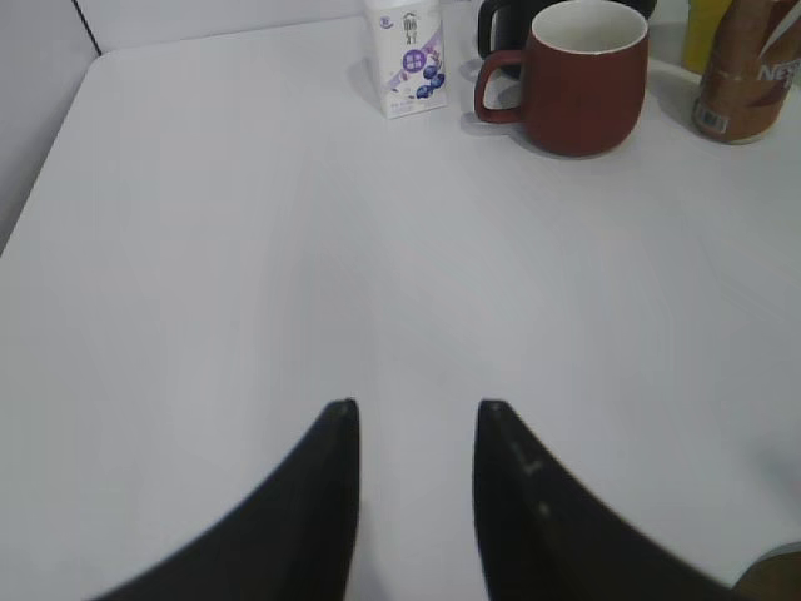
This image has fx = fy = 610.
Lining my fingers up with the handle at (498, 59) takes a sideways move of 6 cm right.
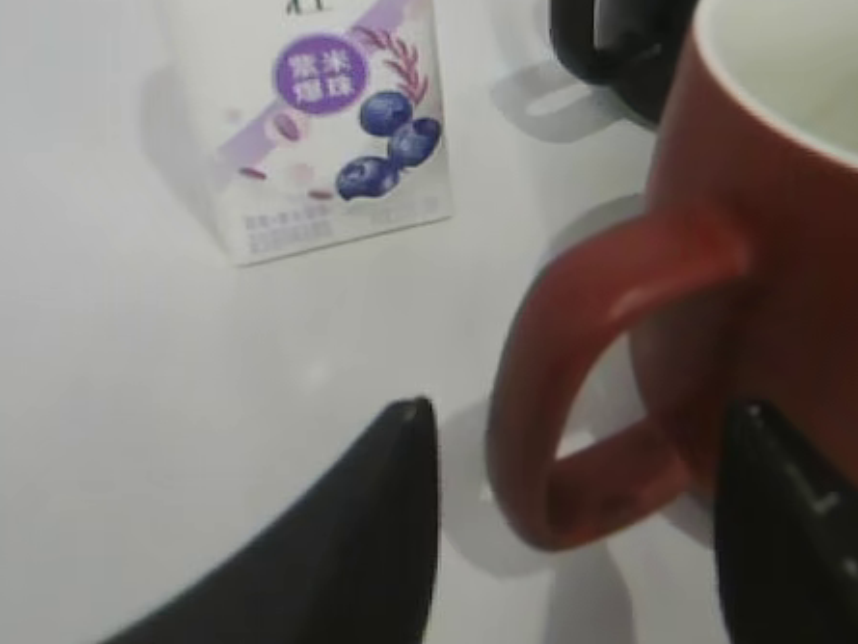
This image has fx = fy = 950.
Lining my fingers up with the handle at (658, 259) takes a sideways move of 1 cm right.
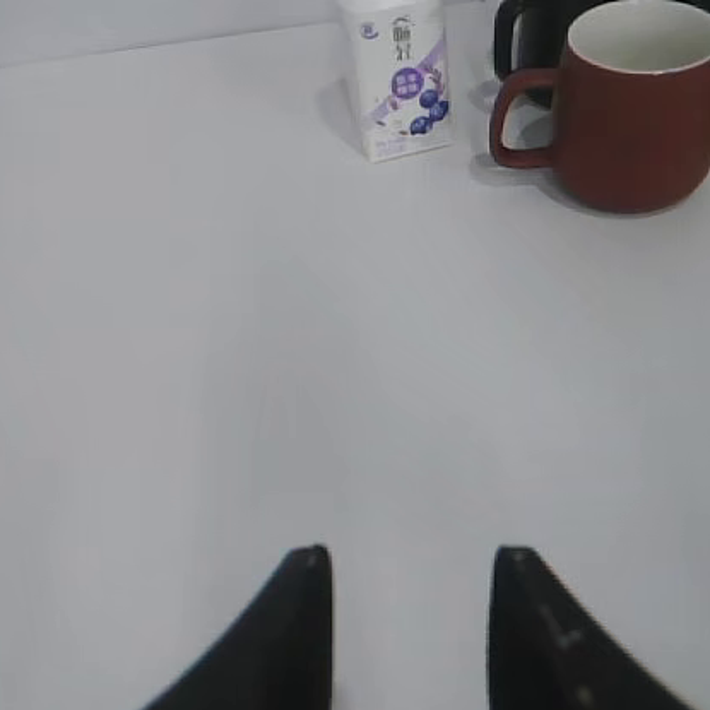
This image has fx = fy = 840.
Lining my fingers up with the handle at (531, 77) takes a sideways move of 7 cm right.
